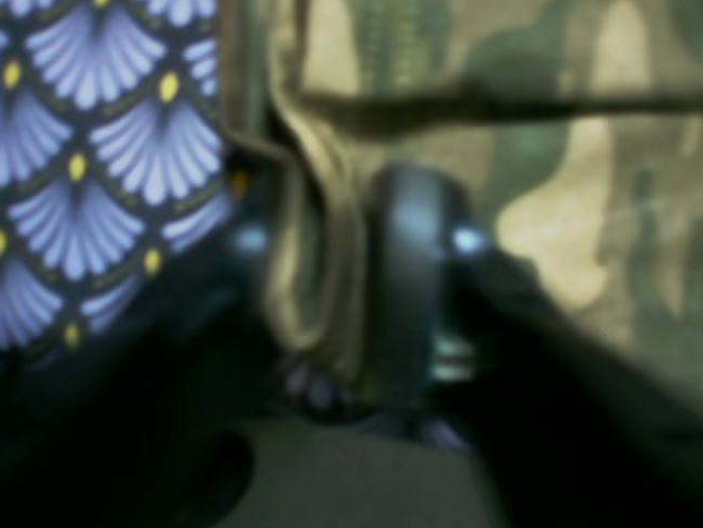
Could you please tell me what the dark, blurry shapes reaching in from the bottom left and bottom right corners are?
They appear to be the fingers of the gripper.
How far apart, point to point, are the spot at [614, 175] and the surface at [701, 55], in mm? Reply in plain English.
The direct distance between the spot at [614, 175] and the surface at [701, 55] works out to 25 millimetres.
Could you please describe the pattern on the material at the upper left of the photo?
It has a repeating pattern of pale bluish-purple fan shapes with small yellow accents on a dark background.
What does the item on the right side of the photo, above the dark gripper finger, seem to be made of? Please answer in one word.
Fabric
What distance is the spot at [614, 175] from the camera at, in mm? Reply in plain English.
The distance from the camera to the spot at [614, 175] is 110 millimetres.
Checking: how far is the surface at [362, 18] from my camera right now, in mm? Reply in plain English.
The range from the camera to the surface at [362, 18] is 107 millimetres.
what is distance of the surface at [701, 55] to the camera
In mm, please. Reply in plain English.
The surface at [701, 55] is at a depth of 105 millimetres.
